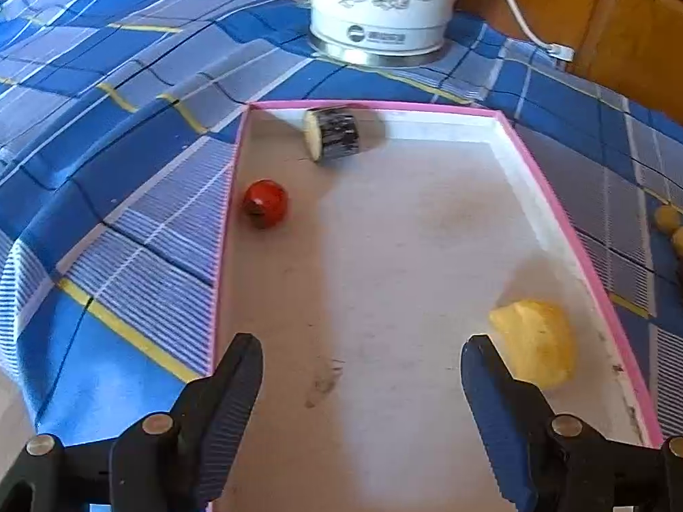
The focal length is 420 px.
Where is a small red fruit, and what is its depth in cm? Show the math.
Position in the image: (262, 200)
Edges: (250, 185), (280, 220)
Size in pixels = sqrt((280 - 250)^2 + (220 - 185)^2) = 46 px
Actual size: about 2.5 cm
Distance = focal length * actual size / size in pixels = 420 * 2.5 / 46 = 22.8 cm
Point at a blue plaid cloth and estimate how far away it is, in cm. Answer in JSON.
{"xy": [58, 154], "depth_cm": 26.0}
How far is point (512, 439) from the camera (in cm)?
7.3
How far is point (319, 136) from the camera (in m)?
0.257
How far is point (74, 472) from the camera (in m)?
0.061
